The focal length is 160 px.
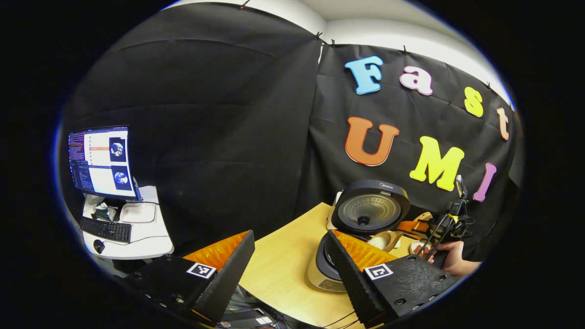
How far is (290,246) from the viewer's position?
1.723 ft

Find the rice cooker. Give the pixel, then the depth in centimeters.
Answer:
(327, 270), 30.3 centimeters

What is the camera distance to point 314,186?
3.531 ft

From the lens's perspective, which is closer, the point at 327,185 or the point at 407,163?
the point at 407,163

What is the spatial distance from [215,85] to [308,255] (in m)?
0.896

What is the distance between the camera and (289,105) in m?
0.864

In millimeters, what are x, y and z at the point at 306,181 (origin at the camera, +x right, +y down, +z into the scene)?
(97, 135, 1091)

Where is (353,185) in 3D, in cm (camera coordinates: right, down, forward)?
(15.6, 6.2, 37.6)

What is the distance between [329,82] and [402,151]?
693mm

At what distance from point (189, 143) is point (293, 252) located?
2.222 ft

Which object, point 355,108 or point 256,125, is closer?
point 256,125

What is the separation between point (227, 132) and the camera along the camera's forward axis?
2.280ft

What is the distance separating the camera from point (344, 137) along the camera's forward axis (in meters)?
0.930

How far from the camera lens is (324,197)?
1060 mm

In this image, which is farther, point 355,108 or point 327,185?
point 327,185

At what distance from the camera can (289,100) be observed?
853mm

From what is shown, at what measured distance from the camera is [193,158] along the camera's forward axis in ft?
2.038

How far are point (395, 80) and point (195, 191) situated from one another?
4.421 feet
